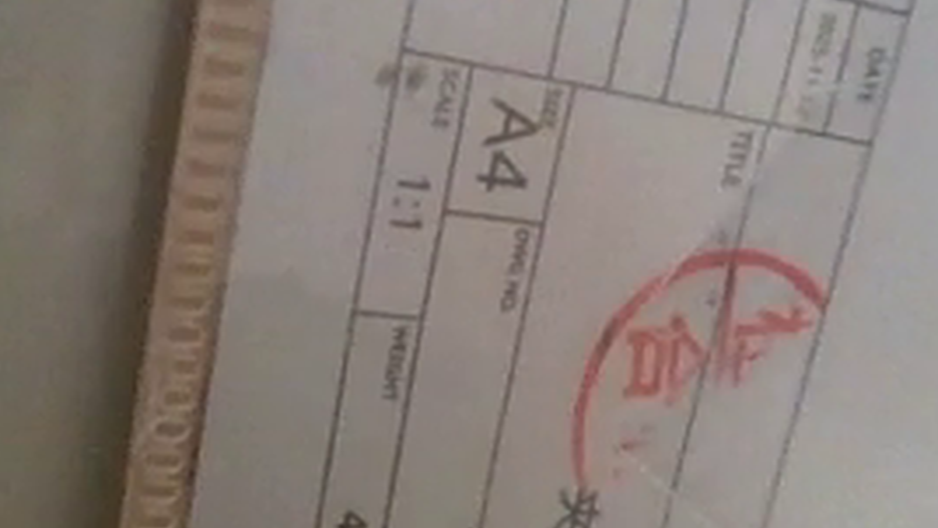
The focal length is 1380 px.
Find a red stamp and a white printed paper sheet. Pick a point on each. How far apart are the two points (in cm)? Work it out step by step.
Red stamp: at (708, 323), depth ≈ 10.3 cm
White printed paper sheet: at (880, 298), depth ≈ 10.8 cm
Offset across the image ≈ 1.5 cm
Depth offset = 10.8 - 10.3 = 0.5 cm
Distance = sqrt(offset across the image^2 + depth offset^2) = sqrt(1.5^2 + 0.5^2) = 1.6 cm
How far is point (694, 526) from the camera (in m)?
0.108
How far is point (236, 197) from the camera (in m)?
0.087
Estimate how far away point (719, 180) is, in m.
0.100
